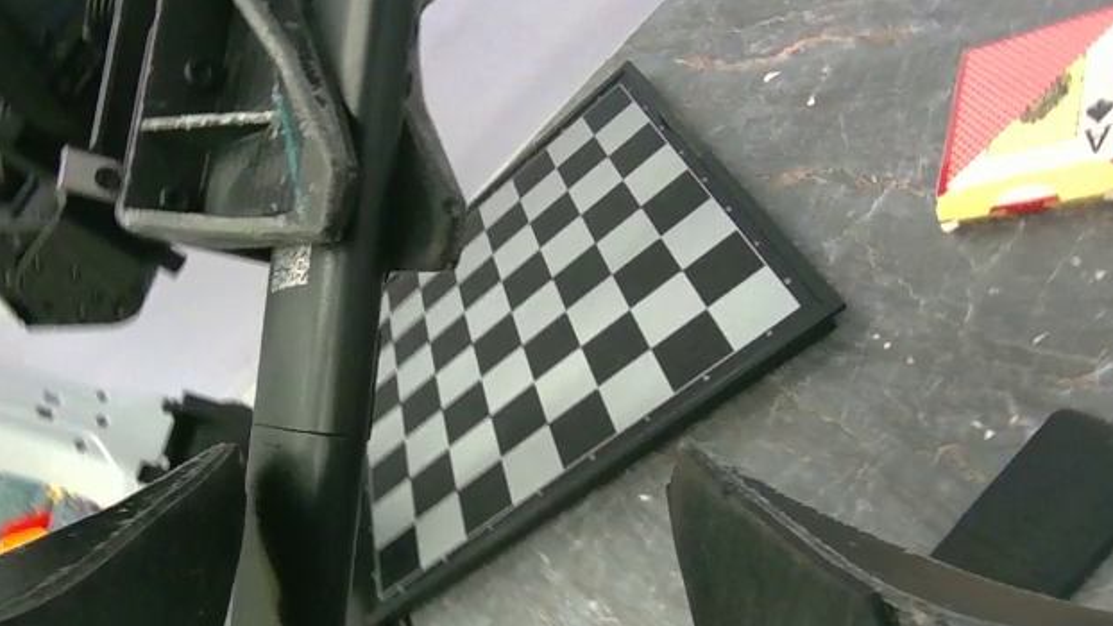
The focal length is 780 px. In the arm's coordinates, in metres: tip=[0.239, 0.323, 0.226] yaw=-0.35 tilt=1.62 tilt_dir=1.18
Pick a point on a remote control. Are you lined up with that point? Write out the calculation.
Remote control: at (328, 296)
Where the gripper would land if lowered straight down: (456, 457)
Error right in the image ≈ 0.003 m
Error up in the image ≈ 0.013 m
Image right, in the arm's axes = (cos(yaw), sin(yaw)) = (cos(-0.35), sin(-0.35)) = (0.939, -0.343)
Image up, in the arm's axes = (-sin(yaw), cos(yaw)) = (0.343, 0.939)
Move = error right × image right + error up × image up = 0.003 × (0.939, -0.343) + 0.013 × (0.343, 0.939) = (0.007, 0.011) m
Goal = tip + move = (0.239, 0.323) + (0.007, 0.011) = (0.246, 0.334) m
Length of the move = √(0.007² + 0.011²) = 0.013 m
Lined up (within 0.02 m)? 0.013 < 0.02, so yes
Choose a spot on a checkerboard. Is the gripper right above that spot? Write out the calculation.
Checkerboard: at (607, 279)
Where the gripper would land if lowered straight down: (456, 457)
Error right in the image ≈ -0.052 m (measured in the arm's xy plane; from this camera angle, the point appears right of the landing spot)
Error up in the image ≈ 0.266 m
Image right, in the arm's axes = (cos(yaw), sin(yaw)) = (cos(-0.35), sin(-0.35)) = (0.939, -0.343)
Image up, in the arm's axes = (-sin(yaw), cos(yaw)) = (0.343, 0.939)
Move = error right × image right + error up × image up = -0.052 × (0.939, -0.343) + 0.266 × (0.343, 0.939) = (0.042, 0.268) m
Goal = tip + move = (0.239, 0.323) + (0.042, 0.268) = (0.281, 0.591) m
Length of the move = √(0.042² + 0.268²) = 0.271 m
Lined up (within 0.02 m)? 0.271 ≥ 0.02, so no
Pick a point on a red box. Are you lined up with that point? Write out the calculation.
Red box: at (1044, 108)
Where the gripper would land if lowered straight down: (456, 457)
Error right in the image ≈ 0.161 m
Error up in the image ≈ 0.210 m
Image right, in the arm's axes = (cos(yaw), sin(yaw)) = (cos(-0.35), sin(-0.35)) = (0.939, -0.343)
Image up, in the arm's axes = (-sin(yaw), cos(yaw)) = (0.343, 0.939)
Move = error right × image right + error up × image up = 0.161 × (0.939, -0.343) + 0.210 × (0.343, 0.939) = (0.223, 0.142) m
Goal = tip + move = (0.239, 0.323) + (0.223, 0.142) = (0.462, 0.465) m
Length of the move = √(0.223² + 0.142²) = 0.264 m
Lined up (within 0.02 m)? 0.264 ≥ 0.02, so no
